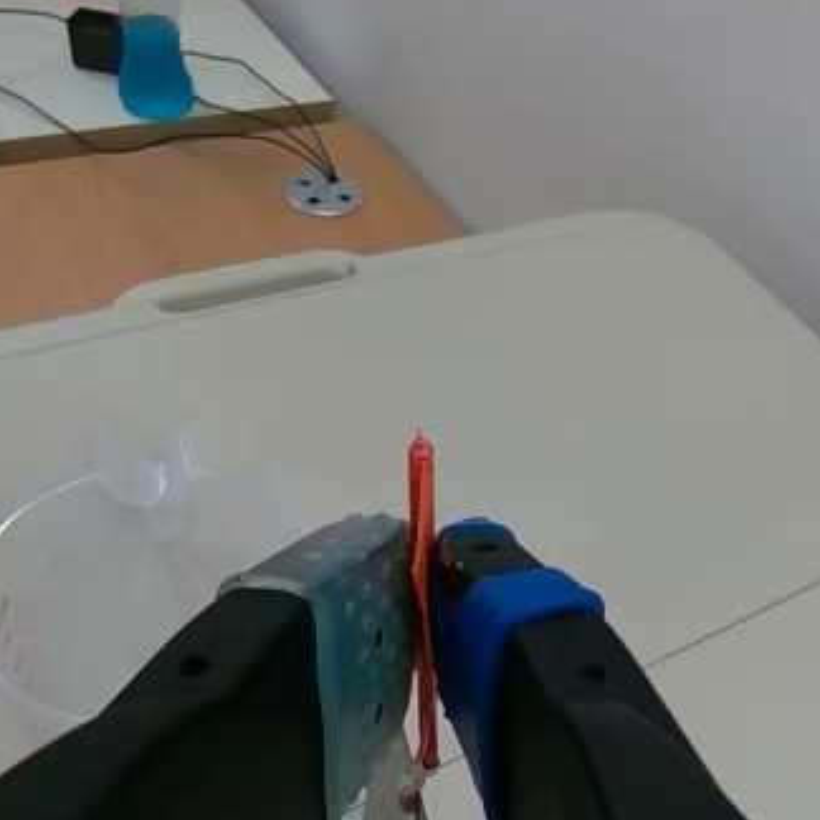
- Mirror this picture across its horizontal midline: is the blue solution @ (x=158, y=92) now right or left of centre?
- left
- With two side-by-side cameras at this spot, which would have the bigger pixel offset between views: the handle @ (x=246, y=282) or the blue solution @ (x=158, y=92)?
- the handle
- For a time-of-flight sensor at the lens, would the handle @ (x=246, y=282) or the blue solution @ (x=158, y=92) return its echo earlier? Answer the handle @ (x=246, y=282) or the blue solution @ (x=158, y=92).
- the handle
